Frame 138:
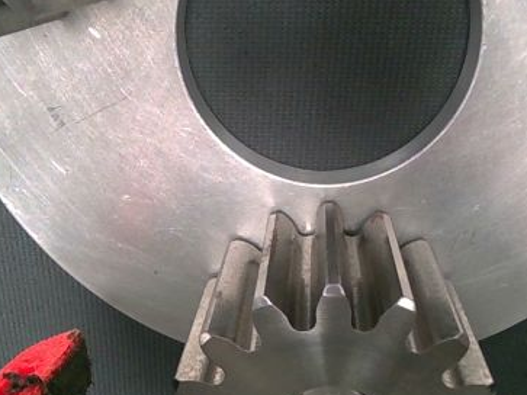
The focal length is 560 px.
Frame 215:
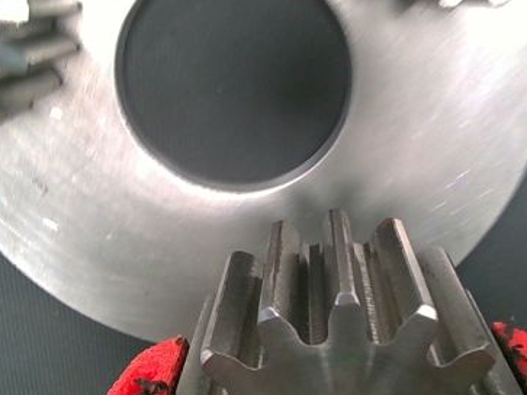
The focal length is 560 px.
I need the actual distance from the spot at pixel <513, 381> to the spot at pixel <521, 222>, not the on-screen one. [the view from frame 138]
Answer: The distance is about 47 mm.
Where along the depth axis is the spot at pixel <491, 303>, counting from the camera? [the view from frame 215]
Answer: About 144 mm from the camera.
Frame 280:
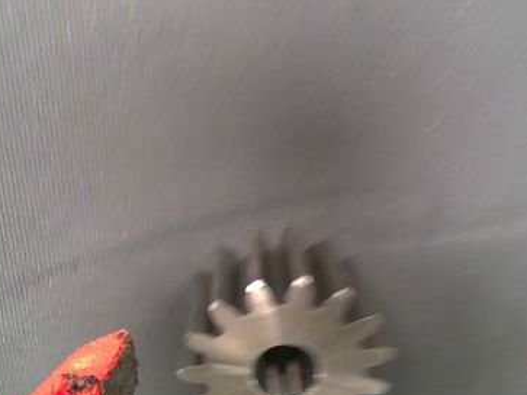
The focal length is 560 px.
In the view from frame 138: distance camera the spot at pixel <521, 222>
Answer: It's 102 mm away.
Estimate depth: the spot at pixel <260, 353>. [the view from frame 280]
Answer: Close to 134 mm.
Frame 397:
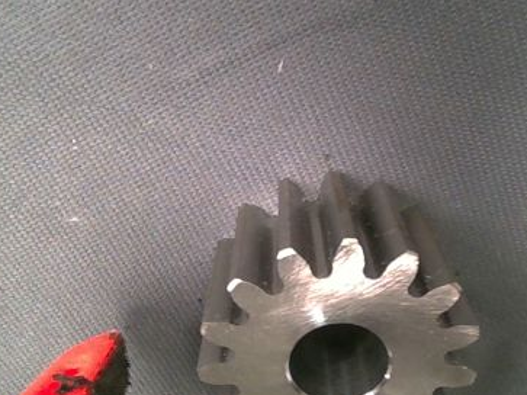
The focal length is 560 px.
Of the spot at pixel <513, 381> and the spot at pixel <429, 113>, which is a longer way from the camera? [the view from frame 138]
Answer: The spot at pixel <513, 381> is the more distant one.
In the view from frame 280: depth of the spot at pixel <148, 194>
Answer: It's 148 mm away.
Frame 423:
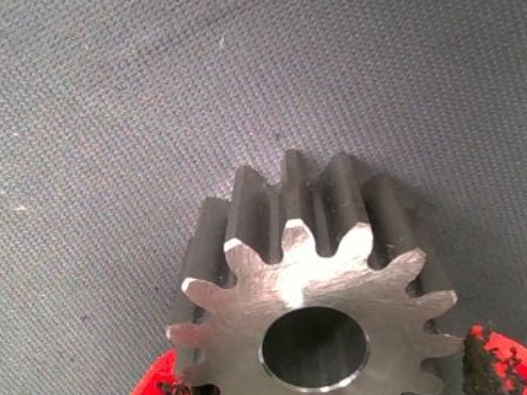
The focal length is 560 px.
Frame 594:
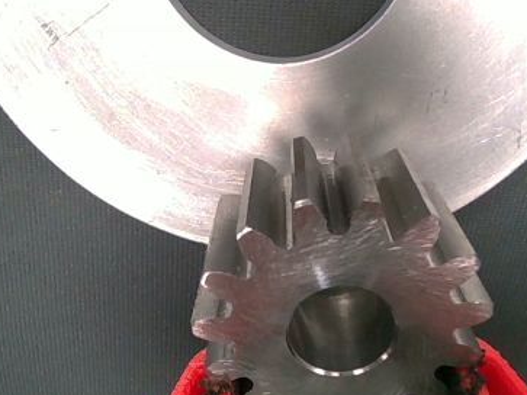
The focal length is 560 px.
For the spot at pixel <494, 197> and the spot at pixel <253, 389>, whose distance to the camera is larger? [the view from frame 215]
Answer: Looks like the spot at pixel <494, 197>.
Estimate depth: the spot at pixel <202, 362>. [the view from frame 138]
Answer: Maybe 88 mm.
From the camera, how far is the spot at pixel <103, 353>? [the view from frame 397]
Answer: Estimated at 91 mm.
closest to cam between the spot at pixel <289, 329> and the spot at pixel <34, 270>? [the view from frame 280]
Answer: Pretty sure it's the spot at pixel <289, 329>.
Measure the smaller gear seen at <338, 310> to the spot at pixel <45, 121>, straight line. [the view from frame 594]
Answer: Approximately 74 mm.
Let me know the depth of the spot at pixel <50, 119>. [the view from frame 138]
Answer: Close to 99 mm.
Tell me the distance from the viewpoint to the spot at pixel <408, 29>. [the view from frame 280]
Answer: Close to 136 mm.
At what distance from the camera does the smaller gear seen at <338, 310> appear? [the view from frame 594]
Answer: 84 mm, roughly.
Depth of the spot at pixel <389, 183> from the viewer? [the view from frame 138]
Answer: The depth is 102 mm.
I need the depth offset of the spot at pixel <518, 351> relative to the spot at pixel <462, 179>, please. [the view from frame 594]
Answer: Around 27 mm deeper.
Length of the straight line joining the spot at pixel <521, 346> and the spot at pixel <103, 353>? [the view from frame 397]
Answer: That's roughly 84 mm.
